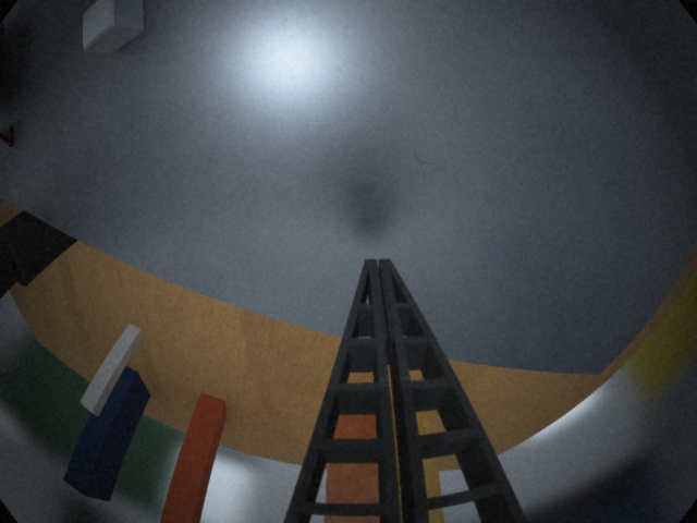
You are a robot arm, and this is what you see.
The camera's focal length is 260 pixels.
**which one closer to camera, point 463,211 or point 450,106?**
point 450,106

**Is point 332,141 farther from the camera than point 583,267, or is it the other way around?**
point 583,267

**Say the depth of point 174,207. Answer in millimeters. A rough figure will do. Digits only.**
122

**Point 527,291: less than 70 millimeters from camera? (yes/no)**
No.

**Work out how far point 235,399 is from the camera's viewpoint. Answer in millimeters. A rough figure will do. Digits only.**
1885

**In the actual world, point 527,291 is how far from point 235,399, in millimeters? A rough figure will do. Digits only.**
2351

